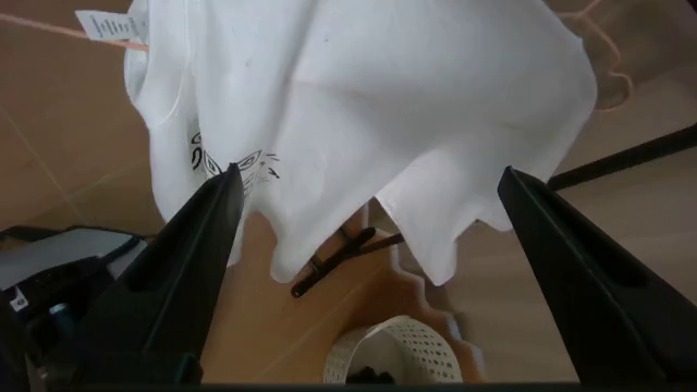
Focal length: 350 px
The distance between the lens and the spot at (144, 156) is 1173 mm.
The scene depth at the spot at (229, 334) is 1151 mm.
The distance from the camera to the spot at (87, 154) is 1120 mm.
For the spot at (665, 266) versus the spot at (69, 112), closer to the camera is the spot at (665, 266).
distance from the spot at (69, 112) to the spot at (87, 154) is roughly 153 mm
From the viewpoint of this photo, the spot at (269, 348) is 1187 mm away.
